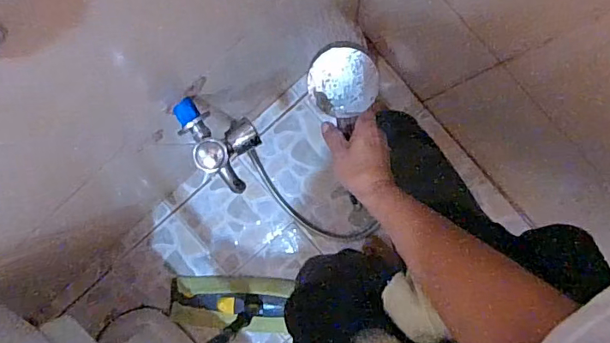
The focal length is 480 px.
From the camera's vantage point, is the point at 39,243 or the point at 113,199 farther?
the point at 113,199

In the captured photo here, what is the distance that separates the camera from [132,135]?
1101 mm

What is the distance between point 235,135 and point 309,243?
1.799ft

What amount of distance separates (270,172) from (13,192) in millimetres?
515

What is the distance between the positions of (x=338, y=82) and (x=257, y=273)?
0.723m

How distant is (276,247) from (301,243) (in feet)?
0.197

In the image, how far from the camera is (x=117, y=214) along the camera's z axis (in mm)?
1138

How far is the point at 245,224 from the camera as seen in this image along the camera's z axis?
112.5 cm

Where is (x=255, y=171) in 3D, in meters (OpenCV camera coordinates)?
(-0.114, -0.001, 1.104)

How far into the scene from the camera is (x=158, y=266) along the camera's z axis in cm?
114.9

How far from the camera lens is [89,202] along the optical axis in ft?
3.593

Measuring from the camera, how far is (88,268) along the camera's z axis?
3.629 feet

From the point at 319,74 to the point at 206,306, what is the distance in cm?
78.4

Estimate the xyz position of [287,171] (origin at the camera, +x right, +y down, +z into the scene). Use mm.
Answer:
(-41, -1, 1104)

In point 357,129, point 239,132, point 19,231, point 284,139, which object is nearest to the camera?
point 357,129

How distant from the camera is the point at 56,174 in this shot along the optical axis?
2.912 feet

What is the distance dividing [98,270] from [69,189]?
0.289 metres

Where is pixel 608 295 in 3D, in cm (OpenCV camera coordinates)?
(18.5, 7.5, 29.0)

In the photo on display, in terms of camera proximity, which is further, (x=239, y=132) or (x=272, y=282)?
(x=272, y=282)

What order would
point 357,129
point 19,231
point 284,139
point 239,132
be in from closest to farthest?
point 357,129, point 239,132, point 19,231, point 284,139

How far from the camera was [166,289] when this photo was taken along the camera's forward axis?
3.735 feet

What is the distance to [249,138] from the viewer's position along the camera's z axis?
62.5 cm

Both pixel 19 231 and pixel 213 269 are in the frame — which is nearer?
pixel 19 231
